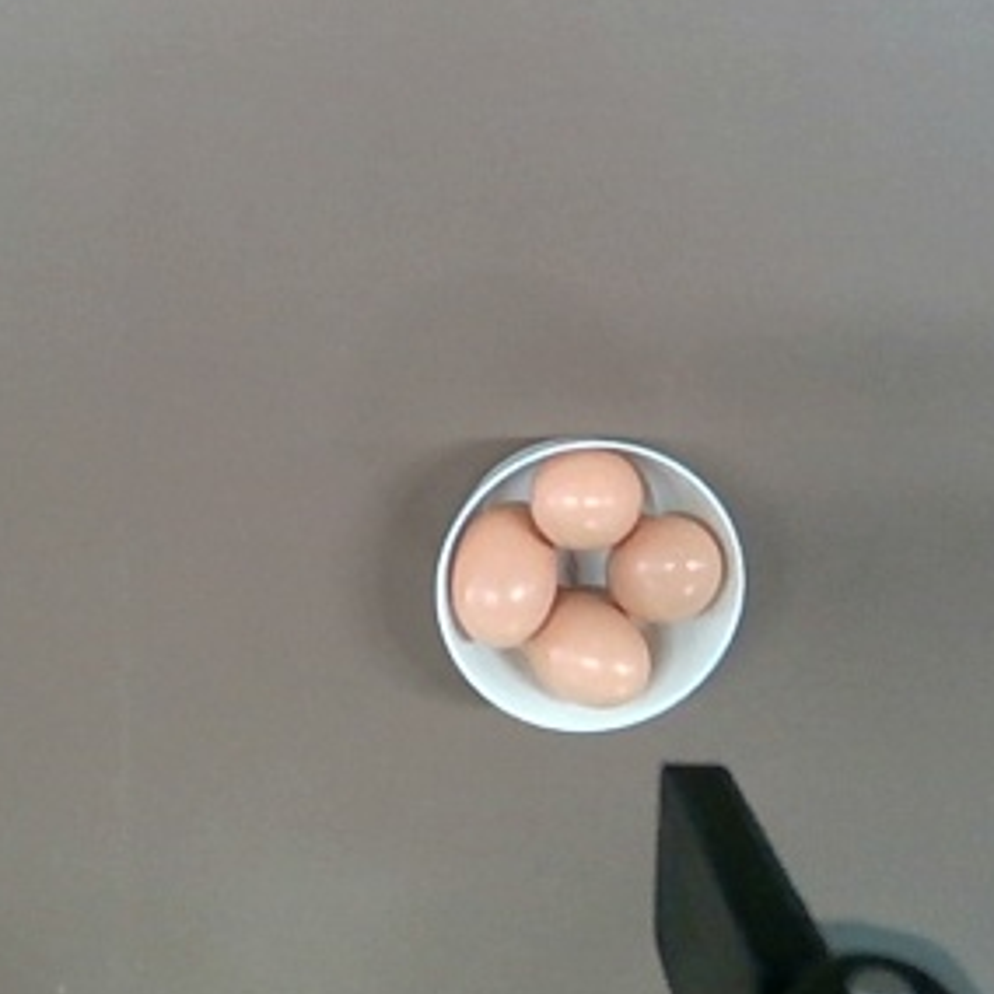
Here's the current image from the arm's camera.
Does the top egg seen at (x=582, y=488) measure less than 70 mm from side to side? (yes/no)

Yes

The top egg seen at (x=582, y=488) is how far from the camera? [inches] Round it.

Maybe 20 in.

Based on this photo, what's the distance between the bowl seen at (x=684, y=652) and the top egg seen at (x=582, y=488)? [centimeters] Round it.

It's about 9 cm.

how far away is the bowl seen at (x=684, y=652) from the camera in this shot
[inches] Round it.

That's 21 in.

